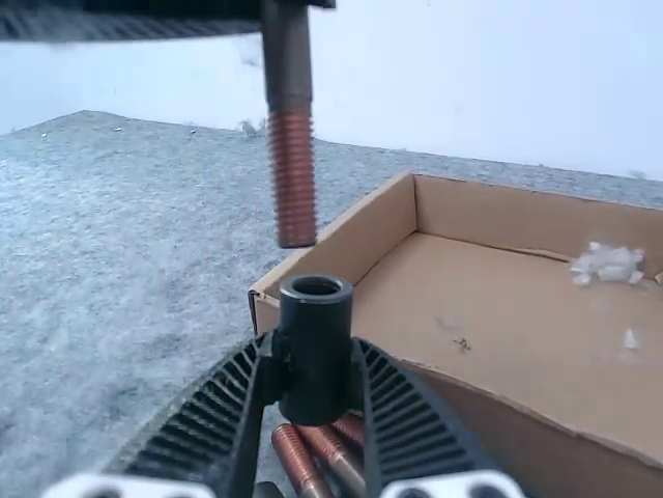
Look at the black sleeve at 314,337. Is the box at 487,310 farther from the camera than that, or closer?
farther
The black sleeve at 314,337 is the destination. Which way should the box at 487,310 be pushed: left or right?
left
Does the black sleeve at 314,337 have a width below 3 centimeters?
yes
